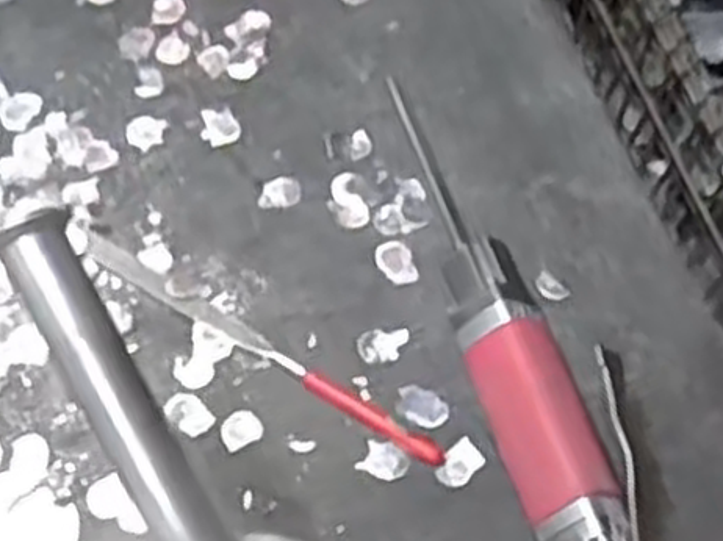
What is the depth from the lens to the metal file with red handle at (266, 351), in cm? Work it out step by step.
Edges: (69, 231), (446, 462)
Real size parallel to the image plane: about 16.7 cm
Size in the image = sqrt((446 - 69)^2 + (462 - 231)^2) = 442 px
Focal length: about 1140 px
Distance = focal length * real size / size in the image = 1140 * 16.7 / 442 = 43.1 cm
